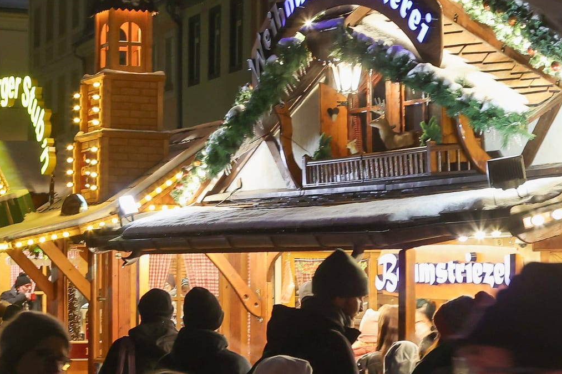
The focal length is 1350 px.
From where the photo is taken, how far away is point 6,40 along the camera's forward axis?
2273 inches

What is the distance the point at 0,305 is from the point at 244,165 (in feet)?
9.61

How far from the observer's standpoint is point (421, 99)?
1138 centimetres

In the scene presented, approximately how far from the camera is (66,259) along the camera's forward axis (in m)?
16.5

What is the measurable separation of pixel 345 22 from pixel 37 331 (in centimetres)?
761

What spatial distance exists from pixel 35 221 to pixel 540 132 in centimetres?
955

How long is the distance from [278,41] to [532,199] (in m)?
4.62

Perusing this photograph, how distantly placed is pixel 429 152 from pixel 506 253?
175 centimetres

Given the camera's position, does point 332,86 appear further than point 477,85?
Yes

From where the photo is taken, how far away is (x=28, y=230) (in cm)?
1657

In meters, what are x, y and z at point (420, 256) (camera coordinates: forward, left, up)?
(12.55, -1.29, -0.65)

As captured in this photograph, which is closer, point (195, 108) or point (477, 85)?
point (477, 85)

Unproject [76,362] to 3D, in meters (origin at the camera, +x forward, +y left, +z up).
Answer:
(16.78, 2.56, -2.20)

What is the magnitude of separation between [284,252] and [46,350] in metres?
7.26

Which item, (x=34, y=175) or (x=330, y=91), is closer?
(x=330, y=91)

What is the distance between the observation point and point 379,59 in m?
11.2

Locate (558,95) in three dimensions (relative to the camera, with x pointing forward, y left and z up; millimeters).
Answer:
(9946, -2027, 667)

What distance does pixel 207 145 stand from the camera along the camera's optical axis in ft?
46.1

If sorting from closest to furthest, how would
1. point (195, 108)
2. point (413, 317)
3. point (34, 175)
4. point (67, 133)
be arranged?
point (413, 317)
point (34, 175)
point (195, 108)
point (67, 133)

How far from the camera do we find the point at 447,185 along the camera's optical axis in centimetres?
1069

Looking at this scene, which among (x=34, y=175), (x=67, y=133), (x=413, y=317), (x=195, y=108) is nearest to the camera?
(x=413, y=317)

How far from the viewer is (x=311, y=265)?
1481 cm

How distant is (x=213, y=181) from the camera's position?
14.6m
